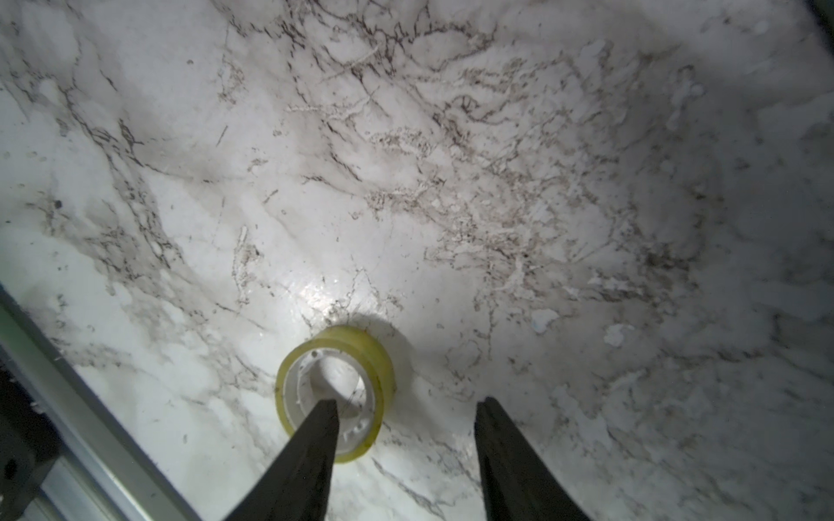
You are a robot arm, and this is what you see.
Query: Please report the left/right offset of the tape roll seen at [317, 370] from the gripper. Roughly is fine.
Result: 4 centimetres left
Query: How far into the scene is the tape roll, counting from the camera? Roughly is fine.
Result: approx. 12 centimetres
